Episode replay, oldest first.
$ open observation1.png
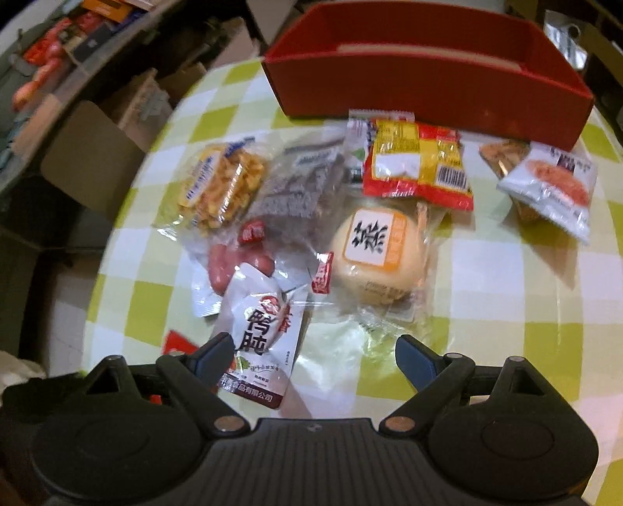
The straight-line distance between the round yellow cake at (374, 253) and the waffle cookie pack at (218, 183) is 13.6 centimetres.
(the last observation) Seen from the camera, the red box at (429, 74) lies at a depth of 17.0 centimetres.
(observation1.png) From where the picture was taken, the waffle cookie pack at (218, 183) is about 21.3 centimetres away.
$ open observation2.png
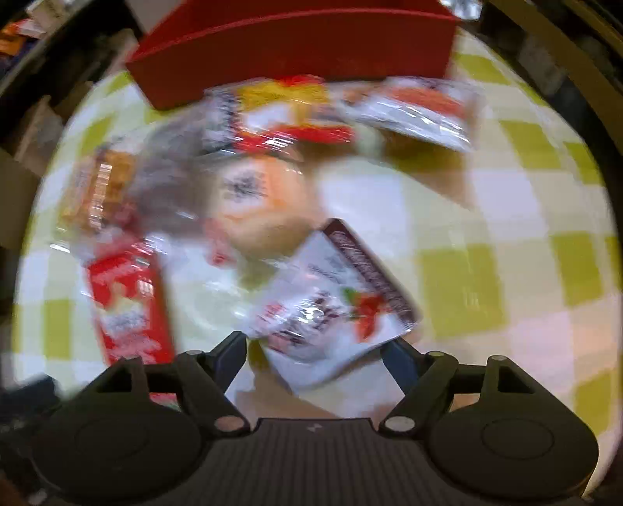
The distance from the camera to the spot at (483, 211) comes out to 17.5 centimetres.
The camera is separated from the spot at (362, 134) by 20.0 centimetres.
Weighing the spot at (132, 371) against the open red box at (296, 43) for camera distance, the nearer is the spot at (132, 371).
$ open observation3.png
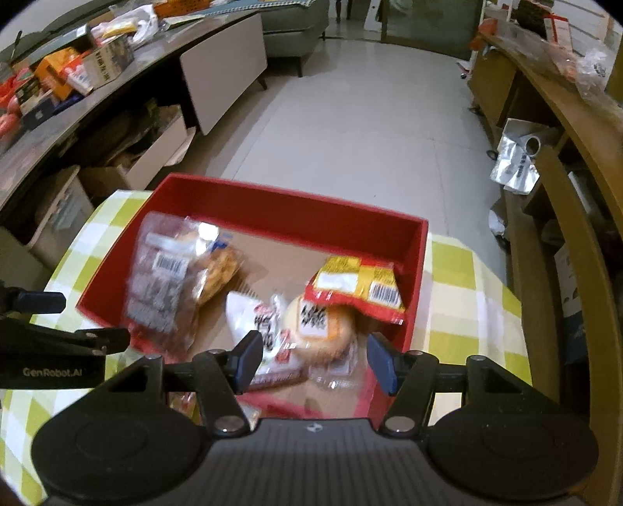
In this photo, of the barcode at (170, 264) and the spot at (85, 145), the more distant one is the spot at (85, 145).
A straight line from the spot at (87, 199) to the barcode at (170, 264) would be 43.2 centimetres long.
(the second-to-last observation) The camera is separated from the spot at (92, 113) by 26.8 centimetres.
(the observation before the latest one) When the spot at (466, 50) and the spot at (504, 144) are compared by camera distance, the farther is the spot at (466, 50).
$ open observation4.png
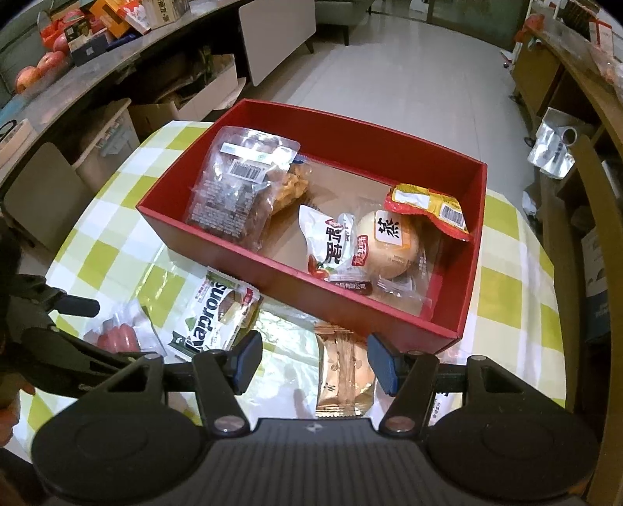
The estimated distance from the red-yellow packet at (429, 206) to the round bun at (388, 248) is 5.0 centimetres.
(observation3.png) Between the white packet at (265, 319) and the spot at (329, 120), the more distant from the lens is the spot at (329, 120).
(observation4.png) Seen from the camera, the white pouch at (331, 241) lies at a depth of 25.3 centimetres.
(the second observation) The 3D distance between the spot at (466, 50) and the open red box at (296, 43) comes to 21.3 centimetres.
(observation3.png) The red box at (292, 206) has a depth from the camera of 27.4 centimetres.
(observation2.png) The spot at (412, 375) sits 9.8 centimetres from the camera.
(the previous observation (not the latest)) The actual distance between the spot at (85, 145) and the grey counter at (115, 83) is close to 16.8 centimetres.
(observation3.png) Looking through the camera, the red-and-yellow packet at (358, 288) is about 21.4 centimetres away.
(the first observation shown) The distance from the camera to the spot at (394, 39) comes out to 26.9 centimetres.
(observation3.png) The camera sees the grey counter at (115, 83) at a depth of 38.3 centimetres.
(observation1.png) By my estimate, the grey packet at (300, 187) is 19.2 centimetres from the camera.
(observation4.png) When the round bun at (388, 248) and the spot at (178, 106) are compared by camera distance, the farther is the spot at (178, 106).
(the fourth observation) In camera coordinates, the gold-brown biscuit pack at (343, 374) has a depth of 21.4 centimetres.
